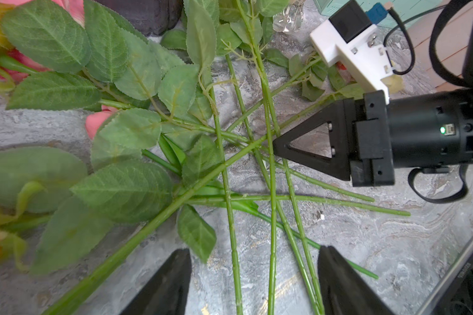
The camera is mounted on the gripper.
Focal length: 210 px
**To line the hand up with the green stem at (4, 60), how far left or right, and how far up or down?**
0.166 m to the left / 0.066 m up

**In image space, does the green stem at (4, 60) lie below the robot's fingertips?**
no

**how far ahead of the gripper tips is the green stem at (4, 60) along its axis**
0.084 m

